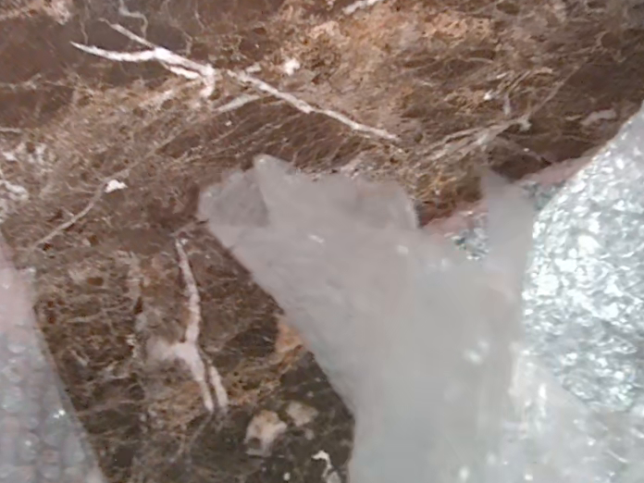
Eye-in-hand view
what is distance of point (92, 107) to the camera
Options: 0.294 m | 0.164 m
0.294 m
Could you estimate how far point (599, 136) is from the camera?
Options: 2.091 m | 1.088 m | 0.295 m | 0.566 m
0.295 m
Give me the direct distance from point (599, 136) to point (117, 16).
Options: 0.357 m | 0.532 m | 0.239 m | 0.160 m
0.239 m
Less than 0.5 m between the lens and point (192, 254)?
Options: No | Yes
Yes
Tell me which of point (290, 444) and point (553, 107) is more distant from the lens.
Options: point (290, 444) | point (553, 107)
point (553, 107)
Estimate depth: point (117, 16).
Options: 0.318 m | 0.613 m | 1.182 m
0.318 m
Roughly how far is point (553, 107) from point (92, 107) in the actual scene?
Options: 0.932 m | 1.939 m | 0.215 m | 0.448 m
0.215 m
